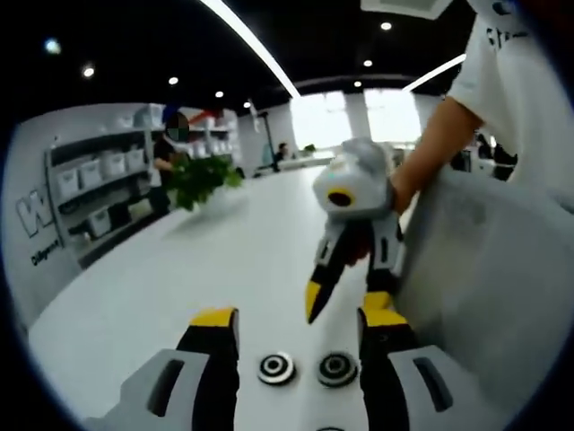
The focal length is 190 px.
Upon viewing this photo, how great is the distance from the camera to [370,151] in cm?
16.0

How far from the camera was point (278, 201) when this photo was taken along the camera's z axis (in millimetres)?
841

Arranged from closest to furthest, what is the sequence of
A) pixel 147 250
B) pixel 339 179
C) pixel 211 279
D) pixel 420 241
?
pixel 339 179, pixel 420 241, pixel 211 279, pixel 147 250

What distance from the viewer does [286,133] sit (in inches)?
191.74

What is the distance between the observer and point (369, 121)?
169.68 inches

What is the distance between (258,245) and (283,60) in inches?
159.47

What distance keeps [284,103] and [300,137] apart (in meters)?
1.128

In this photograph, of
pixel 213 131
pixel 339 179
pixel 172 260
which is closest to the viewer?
pixel 339 179

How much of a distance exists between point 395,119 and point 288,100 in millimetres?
2977

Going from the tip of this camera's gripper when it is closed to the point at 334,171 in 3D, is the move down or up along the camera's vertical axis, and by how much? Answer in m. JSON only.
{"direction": "up", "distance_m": 0.106}

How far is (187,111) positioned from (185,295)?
396.5 cm

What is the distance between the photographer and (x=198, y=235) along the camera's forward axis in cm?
62.5

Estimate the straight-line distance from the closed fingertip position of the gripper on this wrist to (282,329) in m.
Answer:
0.140

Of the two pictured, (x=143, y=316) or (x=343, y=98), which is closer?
(x=143, y=316)

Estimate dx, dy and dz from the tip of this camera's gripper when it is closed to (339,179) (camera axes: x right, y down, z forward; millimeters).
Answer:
(38, -97, 53)

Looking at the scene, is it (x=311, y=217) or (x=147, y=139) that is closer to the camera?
(x=311, y=217)

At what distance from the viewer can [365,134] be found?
444.7 centimetres

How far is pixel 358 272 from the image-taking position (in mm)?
309

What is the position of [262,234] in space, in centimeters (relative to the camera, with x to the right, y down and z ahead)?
(-8.8, 3.9, 53.3)

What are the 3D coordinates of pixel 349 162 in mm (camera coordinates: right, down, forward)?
(53, -55, 169)

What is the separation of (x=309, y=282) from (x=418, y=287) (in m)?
0.162

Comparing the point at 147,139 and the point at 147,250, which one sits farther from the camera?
the point at 147,139

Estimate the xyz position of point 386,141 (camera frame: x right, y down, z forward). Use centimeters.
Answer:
(243.5, -208.9, 429.9)

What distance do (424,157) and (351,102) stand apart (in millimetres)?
5253

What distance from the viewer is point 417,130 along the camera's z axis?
3.975 metres

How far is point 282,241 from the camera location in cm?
47.0

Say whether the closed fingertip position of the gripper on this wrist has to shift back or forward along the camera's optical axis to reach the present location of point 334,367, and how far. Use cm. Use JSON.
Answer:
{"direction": "forward", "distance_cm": 2.9}
